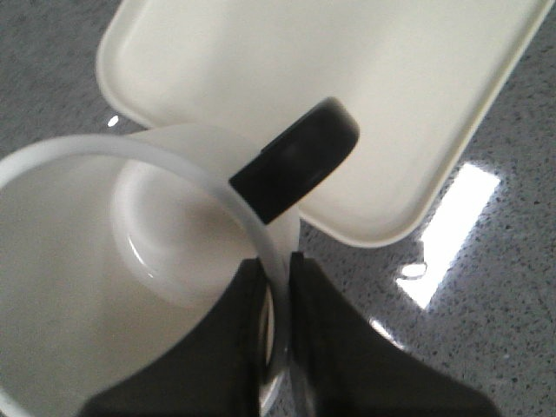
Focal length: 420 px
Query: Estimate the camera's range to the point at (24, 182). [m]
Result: Its depth is about 0.124 m.
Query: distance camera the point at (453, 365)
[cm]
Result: About 23.8 cm.
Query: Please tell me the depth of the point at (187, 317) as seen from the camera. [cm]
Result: The camera is 17.7 cm from the point at (187, 317).
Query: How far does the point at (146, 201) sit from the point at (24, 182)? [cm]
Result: 5.7 cm or so.
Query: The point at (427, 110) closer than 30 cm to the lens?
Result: yes
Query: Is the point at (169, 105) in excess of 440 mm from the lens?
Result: no
